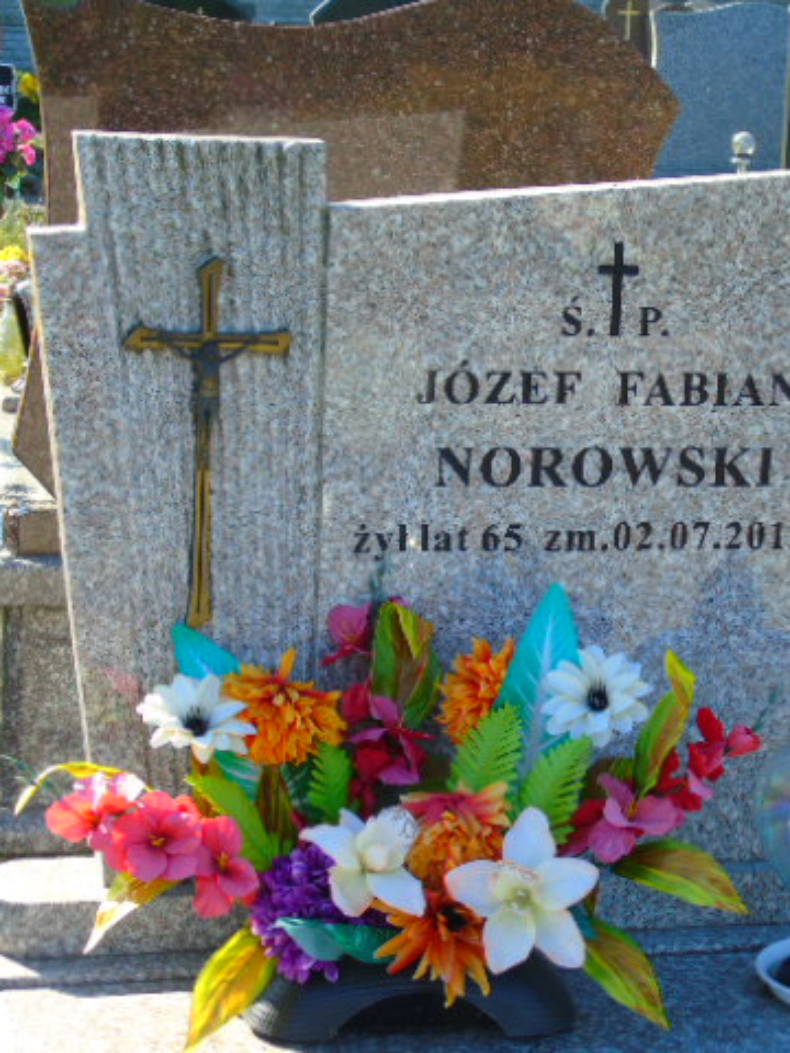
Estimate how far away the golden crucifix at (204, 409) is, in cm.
223.6
